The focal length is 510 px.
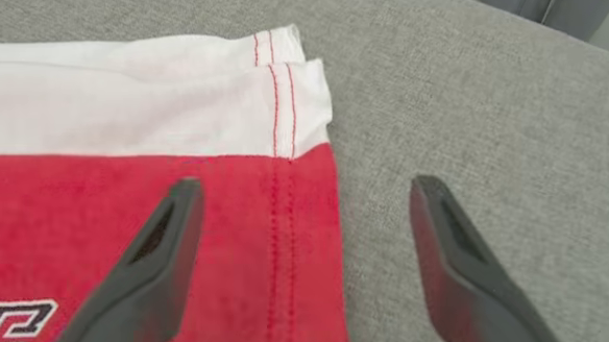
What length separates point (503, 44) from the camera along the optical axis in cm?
18.3

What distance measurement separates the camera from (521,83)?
17.3cm

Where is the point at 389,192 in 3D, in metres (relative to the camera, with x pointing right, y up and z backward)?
(0.025, -0.006, -0.150)

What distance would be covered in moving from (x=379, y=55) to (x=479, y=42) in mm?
38

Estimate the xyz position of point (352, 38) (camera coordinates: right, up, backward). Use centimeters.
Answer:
(1.7, 4.8, -18.3)

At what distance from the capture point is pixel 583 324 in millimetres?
129

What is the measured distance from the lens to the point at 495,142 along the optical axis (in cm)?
15.9

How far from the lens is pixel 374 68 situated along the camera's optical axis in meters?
0.175

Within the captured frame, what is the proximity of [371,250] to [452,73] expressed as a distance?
2.83 inches

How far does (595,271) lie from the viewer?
0.449 ft

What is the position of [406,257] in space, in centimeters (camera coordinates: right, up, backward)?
(2.7, -2.3, -14.1)

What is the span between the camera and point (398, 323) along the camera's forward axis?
0.130m

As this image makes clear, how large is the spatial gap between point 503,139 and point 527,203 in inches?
0.90

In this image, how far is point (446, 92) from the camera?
0.170 meters

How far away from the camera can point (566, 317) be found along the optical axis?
0.428 feet

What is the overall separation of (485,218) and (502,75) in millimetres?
57
